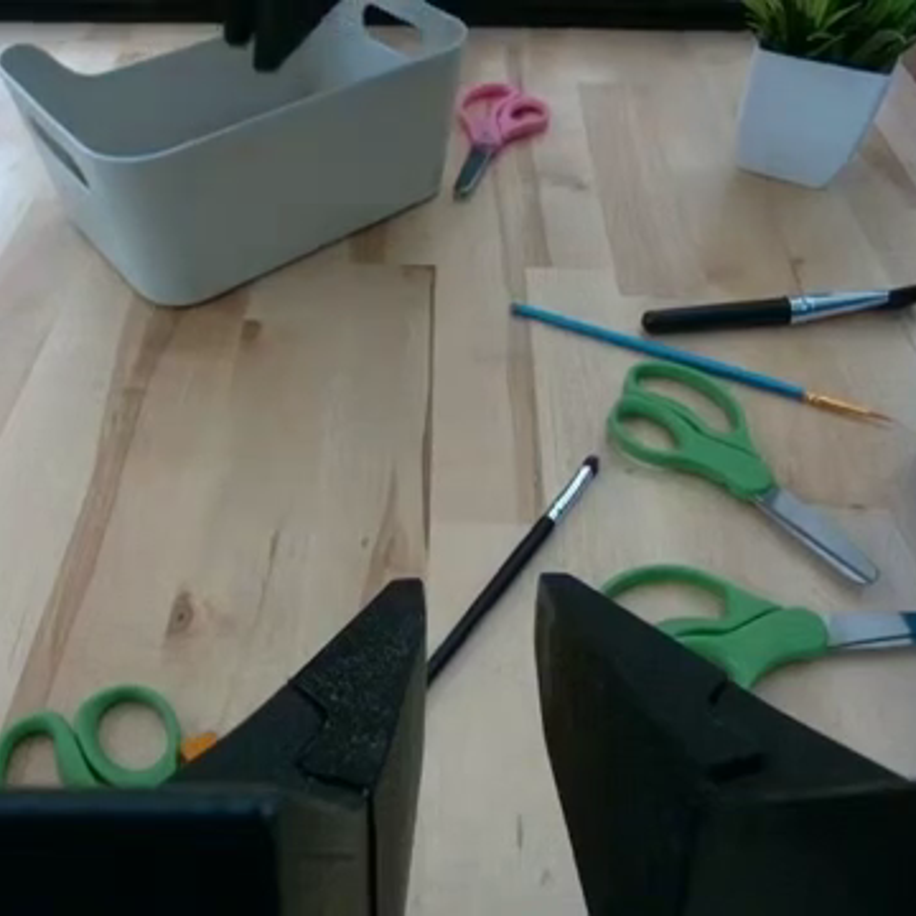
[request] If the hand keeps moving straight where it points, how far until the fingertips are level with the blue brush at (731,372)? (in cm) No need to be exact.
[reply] Estimated 25 cm.
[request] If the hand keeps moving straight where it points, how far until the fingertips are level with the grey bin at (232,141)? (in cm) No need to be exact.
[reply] Estimated 26 cm.
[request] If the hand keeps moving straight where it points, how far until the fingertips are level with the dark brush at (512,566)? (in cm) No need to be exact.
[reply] Estimated 16 cm.
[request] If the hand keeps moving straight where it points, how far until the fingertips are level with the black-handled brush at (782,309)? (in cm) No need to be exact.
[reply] Estimated 28 cm.
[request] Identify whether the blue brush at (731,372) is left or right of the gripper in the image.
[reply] Hmm, right.
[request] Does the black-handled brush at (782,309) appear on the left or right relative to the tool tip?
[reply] From what I can see, right.
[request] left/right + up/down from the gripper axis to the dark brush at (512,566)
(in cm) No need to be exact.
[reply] To line the gripper up with the dark brush at (512,566) in its own frame, it should move 3 cm to the right and 8 cm down.
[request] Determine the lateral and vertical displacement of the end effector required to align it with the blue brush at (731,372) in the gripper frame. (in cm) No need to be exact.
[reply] Move 13 cm to the right and 3 cm down.
